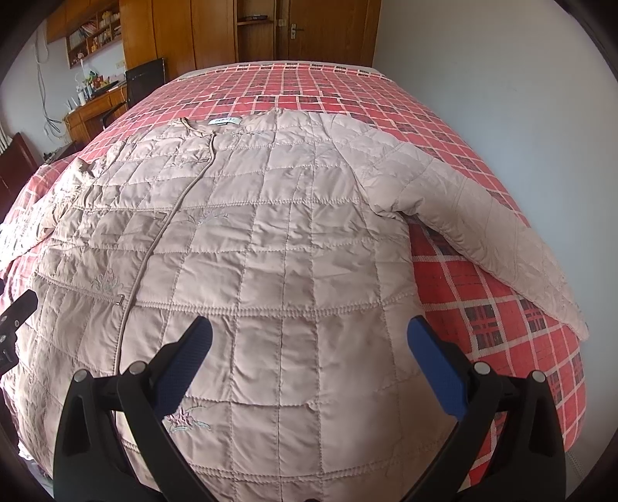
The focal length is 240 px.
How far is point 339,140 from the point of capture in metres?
0.30

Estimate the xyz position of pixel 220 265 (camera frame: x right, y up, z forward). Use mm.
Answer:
(-70, -9, 177)

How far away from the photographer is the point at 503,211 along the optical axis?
245 millimetres

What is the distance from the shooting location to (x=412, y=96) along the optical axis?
0.59 meters

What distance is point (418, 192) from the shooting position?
210 millimetres

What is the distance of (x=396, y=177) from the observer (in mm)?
233

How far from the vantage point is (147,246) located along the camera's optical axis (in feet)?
0.60

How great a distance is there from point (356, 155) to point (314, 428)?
281mm

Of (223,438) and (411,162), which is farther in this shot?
(411,162)

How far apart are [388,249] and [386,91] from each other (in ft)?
2.14

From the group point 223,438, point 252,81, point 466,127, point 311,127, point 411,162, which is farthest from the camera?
point 466,127

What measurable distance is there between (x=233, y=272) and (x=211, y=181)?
131 millimetres

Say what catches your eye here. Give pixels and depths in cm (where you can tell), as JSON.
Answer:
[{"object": "red plaid cover", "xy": [483, 321], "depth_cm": 17.1}, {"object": "large beige quilted jacket", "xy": [270, 239], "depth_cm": 19.4}, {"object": "white wall", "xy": [522, 77]}]

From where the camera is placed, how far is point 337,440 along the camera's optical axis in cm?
10.6

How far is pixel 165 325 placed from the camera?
14.3cm

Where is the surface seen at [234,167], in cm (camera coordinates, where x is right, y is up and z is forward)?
(-9.1, 10.4, 26.1)

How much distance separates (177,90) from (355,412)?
921 millimetres

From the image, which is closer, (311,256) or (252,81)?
(311,256)
